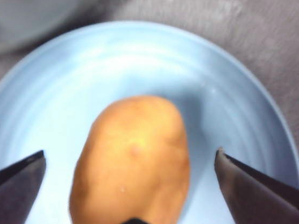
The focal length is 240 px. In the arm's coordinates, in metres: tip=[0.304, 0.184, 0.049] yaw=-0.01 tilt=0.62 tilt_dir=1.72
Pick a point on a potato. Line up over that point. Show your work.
Potato: pixel (135, 160)
Where the gripper would land: (131, 156)
Offset right in the picture ≈ 0.005 m
Offset up in the picture ≈ -0.003 m
Picture right, in the arm's axes = (cos(yaw), sin(yaw)) = (cos(-0.01), sin(-0.01)) = (1.000, -0.010)
Picture up, in the arm's axes = (-sin(yaw), cos(yaw)) = (0.010, 1.000)
Move = offset right · picture right + offset up · picture up = 0.005 · (1.000, -0.010) + (-0.003) · (0.010, 1.000) = (0.005, -0.003) m
Goal = tip + move = (0.304, 0.184) + (0.005, -0.003) = (0.309, 0.181) m
Distance to move = √(0.005² + (-0.003)²) = 0.006 m
Lined up before moving (within 0.02 m)? 0.006 < 0.02, so yes
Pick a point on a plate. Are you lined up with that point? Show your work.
Plate: pixel (117, 62)
Where the gripper would land: (131, 156)
Offset right in the picture ≈ -0.013 m
Offset up in the picture ≈ 0.066 m
Picture right, in the arm's axes = (cos(yaw), sin(yaw)) = (cos(-0.01), sin(-0.01)) = (1.000, -0.010)
Picture up, in the arm's axes = (-sin(yaw), cos(yaw)) = (0.010, 1.000)
Move = offset right · picture right + offset up · picture up = -0.013 · (1.000, -0.010) + 0.066 · (0.010, 1.000) = (-0.012, 0.066) m
Goal = tip + move = (0.304, 0.184) + (-0.012, 0.066) = (0.292, 0.250) m
Distance to move = √((-0.012)² + 0.066²) = 0.067 m
Lined up (within 0.02 m)? 0.067 ≥ 0.02, so no
